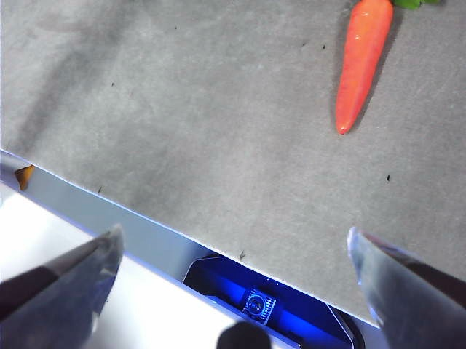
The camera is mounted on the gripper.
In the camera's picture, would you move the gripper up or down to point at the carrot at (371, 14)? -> up
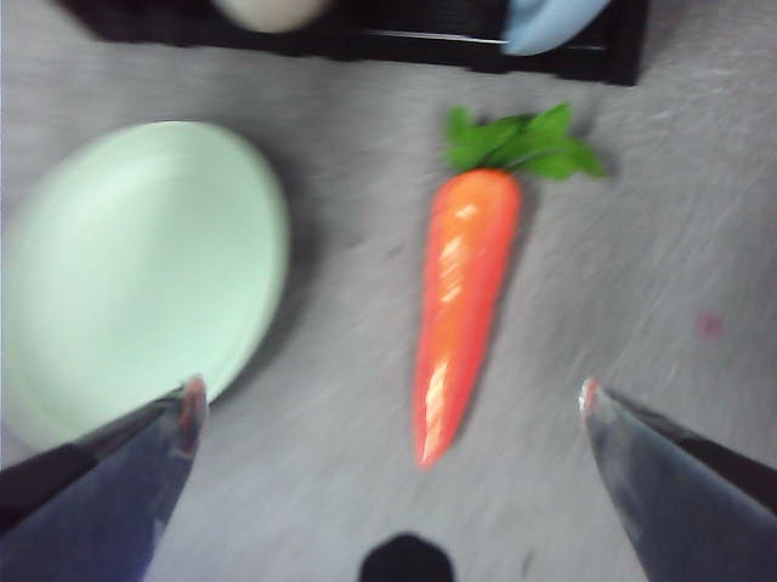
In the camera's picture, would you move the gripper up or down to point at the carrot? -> up
